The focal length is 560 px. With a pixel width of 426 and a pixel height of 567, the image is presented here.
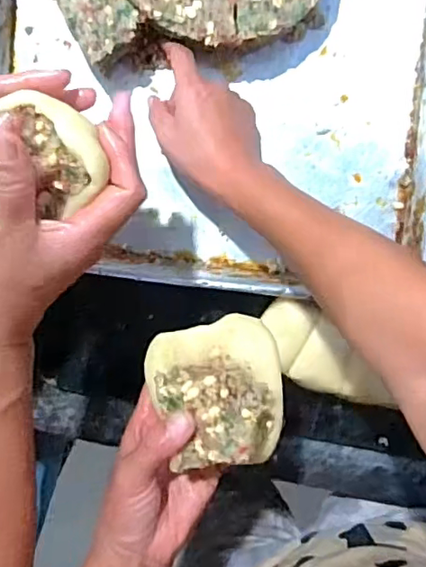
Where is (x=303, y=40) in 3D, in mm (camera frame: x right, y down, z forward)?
(82, -223, 488)

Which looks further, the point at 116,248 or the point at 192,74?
the point at 116,248

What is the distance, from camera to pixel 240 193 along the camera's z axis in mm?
417

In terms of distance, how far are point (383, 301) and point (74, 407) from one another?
356 millimetres

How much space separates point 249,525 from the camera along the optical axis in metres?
0.70

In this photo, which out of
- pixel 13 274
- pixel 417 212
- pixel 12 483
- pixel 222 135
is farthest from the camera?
pixel 417 212

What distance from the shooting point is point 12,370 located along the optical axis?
32.7 centimetres

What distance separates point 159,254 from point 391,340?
0.802ft

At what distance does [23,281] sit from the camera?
302mm

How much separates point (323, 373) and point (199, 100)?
259mm

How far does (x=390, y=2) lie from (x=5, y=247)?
0.40 metres

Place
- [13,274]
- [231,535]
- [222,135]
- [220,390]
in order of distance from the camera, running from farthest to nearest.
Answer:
[231,535], [222,135], [220,390], [13,274]

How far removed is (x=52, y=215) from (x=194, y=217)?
0.20 metres

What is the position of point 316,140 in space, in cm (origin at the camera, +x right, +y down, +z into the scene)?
(9.5, -13.3, 50.6)

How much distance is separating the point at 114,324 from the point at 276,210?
239 mm

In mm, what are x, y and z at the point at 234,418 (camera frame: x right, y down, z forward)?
(13, 82, 367)

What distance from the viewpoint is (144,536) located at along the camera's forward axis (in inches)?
15.49

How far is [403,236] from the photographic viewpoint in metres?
0.51

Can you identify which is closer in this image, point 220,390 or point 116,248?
point 220,390

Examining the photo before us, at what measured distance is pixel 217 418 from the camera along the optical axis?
0.37m

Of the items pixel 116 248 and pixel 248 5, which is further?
pixel 116 248

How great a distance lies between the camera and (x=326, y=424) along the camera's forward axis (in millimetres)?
561

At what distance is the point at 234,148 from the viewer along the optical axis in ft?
1.41
